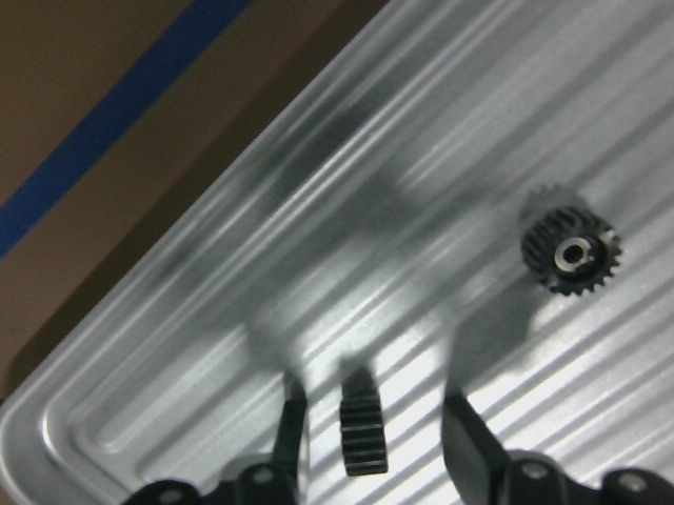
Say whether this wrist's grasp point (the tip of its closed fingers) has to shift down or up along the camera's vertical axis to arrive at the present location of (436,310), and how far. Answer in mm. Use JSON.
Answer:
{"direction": "up", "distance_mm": 41}

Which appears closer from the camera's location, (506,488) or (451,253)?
(506,488)

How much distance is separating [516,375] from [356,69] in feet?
0.32

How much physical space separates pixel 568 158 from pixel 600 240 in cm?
2.3

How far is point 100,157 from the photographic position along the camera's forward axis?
0.14m

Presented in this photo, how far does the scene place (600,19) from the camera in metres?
0.12

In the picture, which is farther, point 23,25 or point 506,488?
point 23,25

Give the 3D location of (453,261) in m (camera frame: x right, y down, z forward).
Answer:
(0.032, 0.003, 0.137)

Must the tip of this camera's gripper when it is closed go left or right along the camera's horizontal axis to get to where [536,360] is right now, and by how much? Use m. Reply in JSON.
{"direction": "right", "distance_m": 0.047}

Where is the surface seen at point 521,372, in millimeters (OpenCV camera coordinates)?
(55, 36, 146)

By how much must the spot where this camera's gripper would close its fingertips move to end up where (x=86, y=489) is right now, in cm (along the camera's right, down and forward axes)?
(-9.7, 2.3, 0.5)

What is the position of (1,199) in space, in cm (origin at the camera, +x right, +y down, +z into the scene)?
(-9.8, -1.5, 14.2)

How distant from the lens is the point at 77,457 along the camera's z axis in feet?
0.54

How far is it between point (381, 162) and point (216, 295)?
6.2 centimetres

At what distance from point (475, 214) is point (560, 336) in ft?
0.15

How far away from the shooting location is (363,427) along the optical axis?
5.59 inches

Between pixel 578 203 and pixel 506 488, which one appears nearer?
pixel 506 488

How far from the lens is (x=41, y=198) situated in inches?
5.54

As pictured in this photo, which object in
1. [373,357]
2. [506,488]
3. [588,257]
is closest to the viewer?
[506,488]

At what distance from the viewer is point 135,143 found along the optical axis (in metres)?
0.14

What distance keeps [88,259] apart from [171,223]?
29 mm

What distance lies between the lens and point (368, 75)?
0.12 metres

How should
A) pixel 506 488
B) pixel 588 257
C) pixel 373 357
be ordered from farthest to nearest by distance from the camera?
pixel 373 357, pixel 588 257, pixel 506 488

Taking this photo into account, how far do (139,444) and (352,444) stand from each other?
73mm

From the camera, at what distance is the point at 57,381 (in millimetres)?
157

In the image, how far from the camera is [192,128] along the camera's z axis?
13.3 cm

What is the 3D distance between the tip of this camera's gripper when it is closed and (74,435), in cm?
10.0
